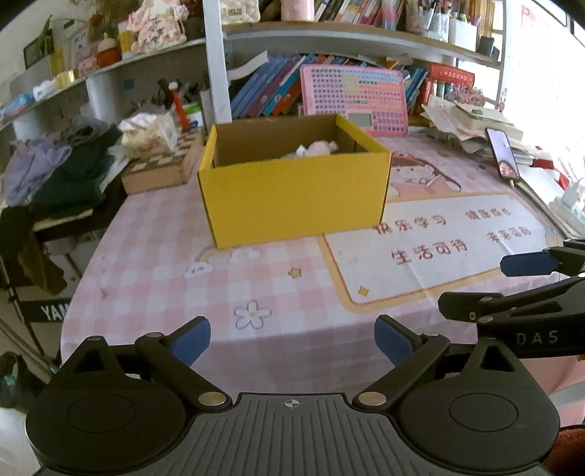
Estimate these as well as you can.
For the point at (317, 33) versus the yellow box at (293, 194), the deeper object is the point at (317, 33).
Measured from the camera, the pink checked tablecloth at (154, 256) is 36.5 cm away.
The front-to-back separation from the point at (224, 416) back to the point at (255, 279) is 27.6 cm.
Between the point at (187, 249) and the point at (409, 46), the nearer to the camera turns out to be the point at (187, 249).
